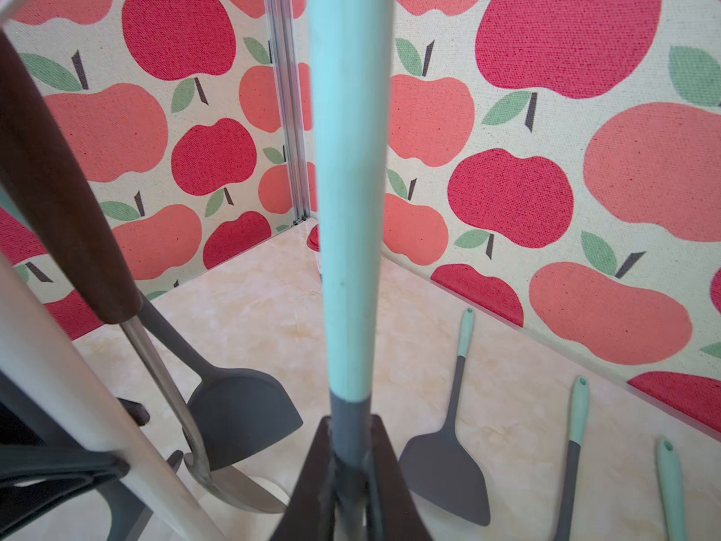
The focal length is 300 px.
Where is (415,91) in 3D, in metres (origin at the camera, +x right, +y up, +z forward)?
(0.089, 0.279, 0.500)

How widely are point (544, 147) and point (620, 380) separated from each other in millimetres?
346

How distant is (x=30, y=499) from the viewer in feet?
0.434

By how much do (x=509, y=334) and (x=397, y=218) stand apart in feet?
0.950

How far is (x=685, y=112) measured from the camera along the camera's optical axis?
0.334 m

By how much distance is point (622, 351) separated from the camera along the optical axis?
1.553 ft

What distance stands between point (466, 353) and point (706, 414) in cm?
31.4

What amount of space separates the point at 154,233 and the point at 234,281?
0.591 ft

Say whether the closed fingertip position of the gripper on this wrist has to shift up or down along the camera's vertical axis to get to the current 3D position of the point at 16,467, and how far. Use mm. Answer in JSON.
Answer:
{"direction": "down", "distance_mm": 27}

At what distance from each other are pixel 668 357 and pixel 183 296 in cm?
77.9

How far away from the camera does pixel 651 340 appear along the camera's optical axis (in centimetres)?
44.4

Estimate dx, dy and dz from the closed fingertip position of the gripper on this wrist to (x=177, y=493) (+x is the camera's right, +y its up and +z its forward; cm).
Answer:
(-10.9, -7.9, 8.8)

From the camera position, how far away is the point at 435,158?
529mm

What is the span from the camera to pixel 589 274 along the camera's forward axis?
458 mm

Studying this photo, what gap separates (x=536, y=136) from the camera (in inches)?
16.74

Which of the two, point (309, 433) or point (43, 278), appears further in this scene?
point (43, 278)

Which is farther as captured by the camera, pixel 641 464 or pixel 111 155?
pixel 111 155

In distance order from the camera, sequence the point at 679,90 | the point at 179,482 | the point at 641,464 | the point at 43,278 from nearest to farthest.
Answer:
1. the point at 179,482
2. the point at 679,90
3. the point at 641,464
4. the point at 43,278

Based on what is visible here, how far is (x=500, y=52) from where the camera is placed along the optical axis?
40.8 centimetres

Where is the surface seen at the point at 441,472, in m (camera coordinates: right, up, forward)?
(0.093, -0.217, 0.362)

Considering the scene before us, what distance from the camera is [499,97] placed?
431 mm

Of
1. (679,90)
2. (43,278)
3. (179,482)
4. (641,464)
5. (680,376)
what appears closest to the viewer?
(179,482)

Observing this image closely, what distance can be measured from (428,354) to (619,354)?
0.280 m

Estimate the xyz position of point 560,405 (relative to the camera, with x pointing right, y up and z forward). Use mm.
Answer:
(271, -171, 433)

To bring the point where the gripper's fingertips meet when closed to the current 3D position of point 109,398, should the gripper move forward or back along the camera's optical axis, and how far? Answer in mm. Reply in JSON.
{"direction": "forward", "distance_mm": 42}

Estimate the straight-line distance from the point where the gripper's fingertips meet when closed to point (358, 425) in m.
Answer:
0.032
